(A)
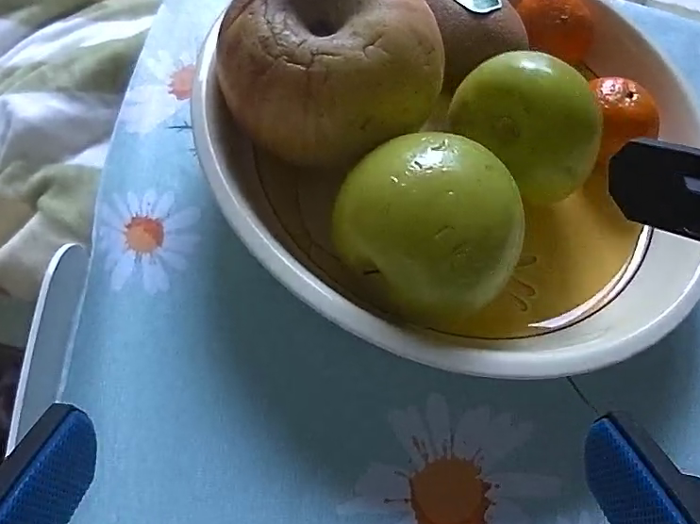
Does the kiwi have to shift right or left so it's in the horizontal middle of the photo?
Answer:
Left.
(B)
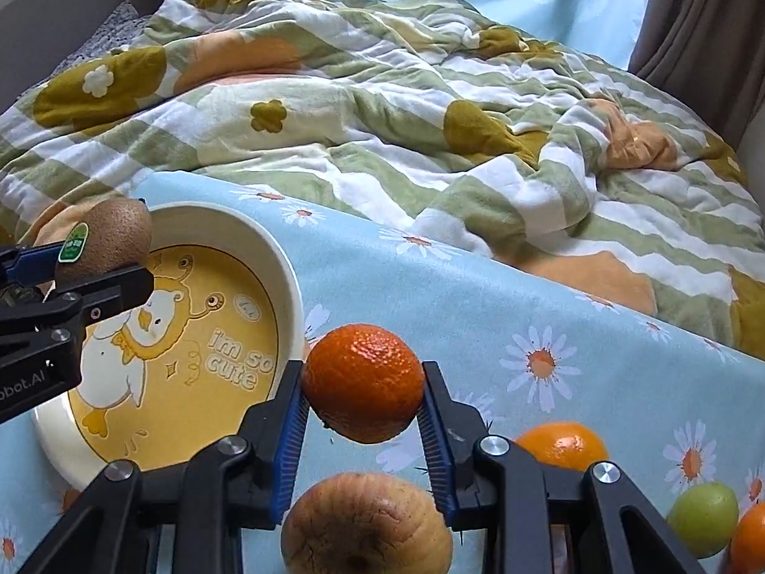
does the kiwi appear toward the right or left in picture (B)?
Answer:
Left.
